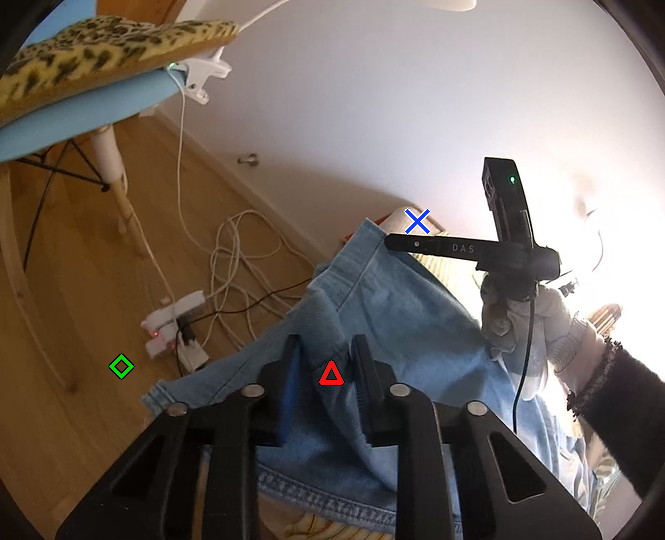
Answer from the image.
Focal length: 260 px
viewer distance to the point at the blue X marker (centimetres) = 46.0
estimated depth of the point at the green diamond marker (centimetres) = 31.4
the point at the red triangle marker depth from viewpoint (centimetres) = 11.7
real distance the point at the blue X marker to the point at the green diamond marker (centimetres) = 61.1
